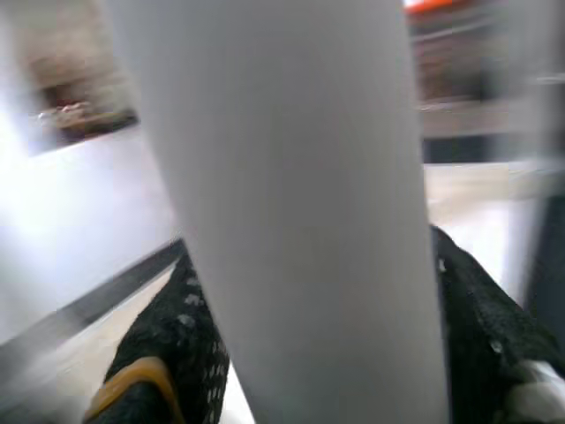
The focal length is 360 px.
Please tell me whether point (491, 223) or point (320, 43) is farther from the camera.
point (491, 223)
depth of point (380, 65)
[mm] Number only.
47
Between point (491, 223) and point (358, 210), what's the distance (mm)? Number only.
428
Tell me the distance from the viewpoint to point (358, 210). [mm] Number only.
53
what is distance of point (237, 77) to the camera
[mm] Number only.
48
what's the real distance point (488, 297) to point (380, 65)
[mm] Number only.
43
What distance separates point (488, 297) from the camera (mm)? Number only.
61
